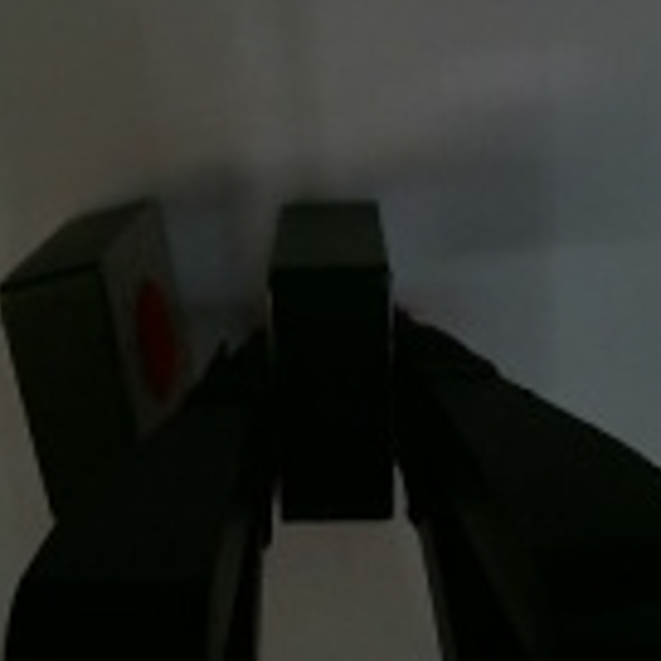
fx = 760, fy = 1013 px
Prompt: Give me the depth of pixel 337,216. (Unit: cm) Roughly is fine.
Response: 15 cm

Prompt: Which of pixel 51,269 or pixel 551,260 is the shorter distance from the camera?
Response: pixel 51,269

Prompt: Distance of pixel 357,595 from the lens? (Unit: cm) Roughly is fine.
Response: 19 cm

